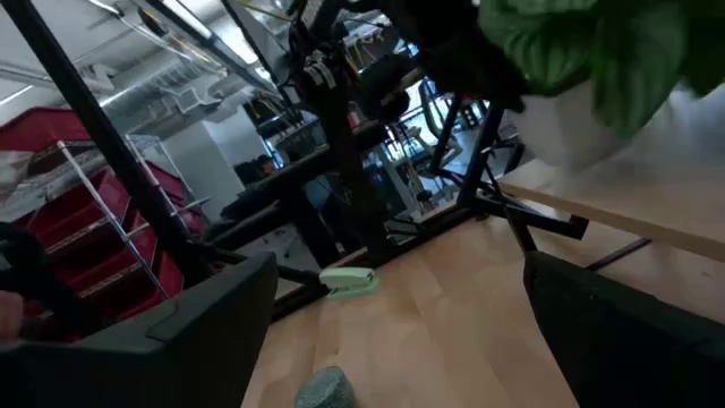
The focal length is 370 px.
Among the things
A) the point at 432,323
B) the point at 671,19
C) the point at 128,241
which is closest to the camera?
the point at 671,19

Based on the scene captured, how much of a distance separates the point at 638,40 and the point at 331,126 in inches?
18.88

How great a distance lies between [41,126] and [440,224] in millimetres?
3477

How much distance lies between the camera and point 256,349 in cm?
9.3

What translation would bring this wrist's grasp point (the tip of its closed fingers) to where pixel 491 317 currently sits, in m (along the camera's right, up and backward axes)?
(0.123, -0.101, -0.280)

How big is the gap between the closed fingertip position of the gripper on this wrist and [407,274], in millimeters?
524

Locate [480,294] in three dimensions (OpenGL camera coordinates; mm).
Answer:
(140, -107, -442)

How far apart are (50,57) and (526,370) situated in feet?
3.122

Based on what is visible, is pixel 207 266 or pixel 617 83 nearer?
pixel 617 83

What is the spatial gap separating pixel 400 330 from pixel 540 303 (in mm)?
385

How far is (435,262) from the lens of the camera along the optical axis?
2.006 ft

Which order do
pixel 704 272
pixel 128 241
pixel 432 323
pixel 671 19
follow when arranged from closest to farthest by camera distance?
1. pixel 671 19
2. pixel 704 272
3. pixel 432 323
4. pixel 128 241

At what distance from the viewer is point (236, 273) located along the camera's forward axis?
0.088 metres

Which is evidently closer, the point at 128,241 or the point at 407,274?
the point at 407,274

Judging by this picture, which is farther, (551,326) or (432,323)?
(432,323)

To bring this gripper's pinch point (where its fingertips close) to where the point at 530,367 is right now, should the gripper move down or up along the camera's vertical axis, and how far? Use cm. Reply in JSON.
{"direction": "down", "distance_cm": 11.5}

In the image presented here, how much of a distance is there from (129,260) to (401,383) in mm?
3029

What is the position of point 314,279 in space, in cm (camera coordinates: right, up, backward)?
(-10.5, -15.3, -76.1)

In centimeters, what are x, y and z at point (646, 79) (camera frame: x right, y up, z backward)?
(16.1, 7.2, -20.8)

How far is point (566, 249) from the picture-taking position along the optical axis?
44.8 cm

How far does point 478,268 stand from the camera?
1.677 feet

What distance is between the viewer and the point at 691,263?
32.6 cm

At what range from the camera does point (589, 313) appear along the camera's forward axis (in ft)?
0.256

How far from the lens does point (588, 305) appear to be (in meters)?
0.078

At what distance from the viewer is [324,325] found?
23.46 inches

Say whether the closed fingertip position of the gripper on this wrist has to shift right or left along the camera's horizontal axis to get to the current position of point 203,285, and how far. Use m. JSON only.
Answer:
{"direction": "left", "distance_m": 0.047}
